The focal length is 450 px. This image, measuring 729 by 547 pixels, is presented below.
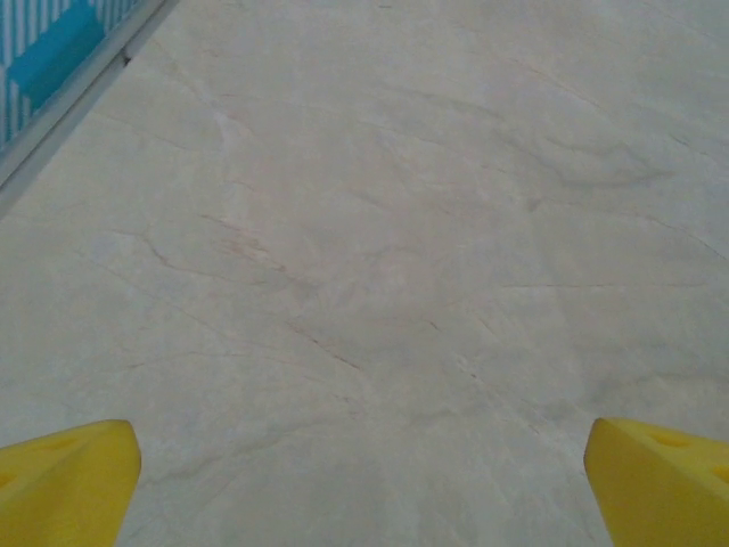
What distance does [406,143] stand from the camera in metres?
0.25

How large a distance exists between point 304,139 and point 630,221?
7.11 inches

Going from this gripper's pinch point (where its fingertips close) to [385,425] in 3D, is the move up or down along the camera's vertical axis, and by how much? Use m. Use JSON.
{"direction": "down", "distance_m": 0.027}

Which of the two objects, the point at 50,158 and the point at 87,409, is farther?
the point at 50,158

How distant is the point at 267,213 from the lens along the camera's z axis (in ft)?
0.75

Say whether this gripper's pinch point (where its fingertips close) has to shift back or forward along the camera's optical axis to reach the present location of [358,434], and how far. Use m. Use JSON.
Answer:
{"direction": "forward", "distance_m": 0.091}

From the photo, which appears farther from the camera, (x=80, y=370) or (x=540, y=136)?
(x=540, y=136)

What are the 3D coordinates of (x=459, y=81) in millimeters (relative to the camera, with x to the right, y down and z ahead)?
(63, -120, 275)

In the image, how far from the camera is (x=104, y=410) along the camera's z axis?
18.5cm

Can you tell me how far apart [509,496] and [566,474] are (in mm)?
26

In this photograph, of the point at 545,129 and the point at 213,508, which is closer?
the point at 213,508

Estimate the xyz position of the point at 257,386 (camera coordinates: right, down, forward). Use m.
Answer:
(-0.043, 0.048, 0.191)

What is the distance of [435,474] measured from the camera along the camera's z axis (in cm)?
17.8

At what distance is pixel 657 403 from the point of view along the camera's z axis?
7.55 inches

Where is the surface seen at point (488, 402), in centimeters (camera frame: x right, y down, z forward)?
(5.6, 5.5, 19.1)

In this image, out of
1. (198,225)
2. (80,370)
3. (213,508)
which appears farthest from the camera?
(198,225)

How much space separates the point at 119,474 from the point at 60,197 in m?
0.20

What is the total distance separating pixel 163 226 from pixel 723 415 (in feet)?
0.89

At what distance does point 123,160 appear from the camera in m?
0.24

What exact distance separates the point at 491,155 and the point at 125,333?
208 millimetres

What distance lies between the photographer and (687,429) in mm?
188

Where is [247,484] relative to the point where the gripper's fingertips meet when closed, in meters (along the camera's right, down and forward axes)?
(-0.044, 0.047, 0.082)

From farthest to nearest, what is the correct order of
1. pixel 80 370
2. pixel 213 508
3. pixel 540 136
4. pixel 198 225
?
pixel 540 136 → pixel 198 225 → pixel 80 370 → pixel 213 508

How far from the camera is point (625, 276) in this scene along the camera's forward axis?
0.22 m

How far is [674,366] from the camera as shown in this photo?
0.654 ft

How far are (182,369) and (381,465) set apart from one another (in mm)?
93

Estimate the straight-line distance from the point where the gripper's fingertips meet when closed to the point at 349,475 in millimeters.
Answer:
95
